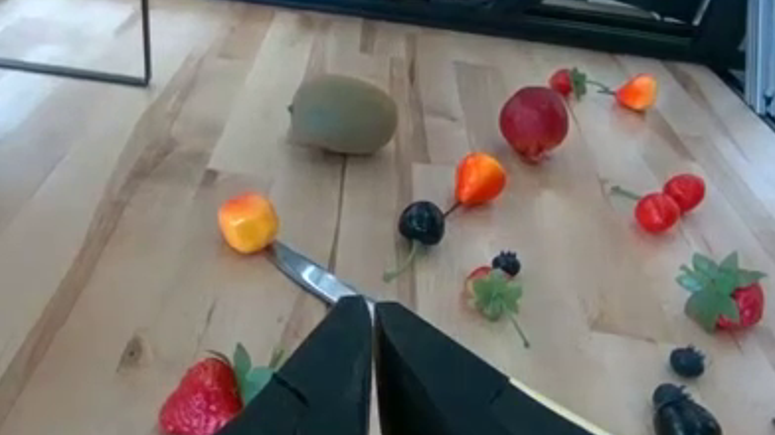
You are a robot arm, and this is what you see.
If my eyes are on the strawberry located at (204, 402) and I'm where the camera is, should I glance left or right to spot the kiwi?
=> right
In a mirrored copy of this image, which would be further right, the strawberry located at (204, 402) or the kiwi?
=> the strawberry
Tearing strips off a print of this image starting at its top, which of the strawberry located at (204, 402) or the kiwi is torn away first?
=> the kiwi
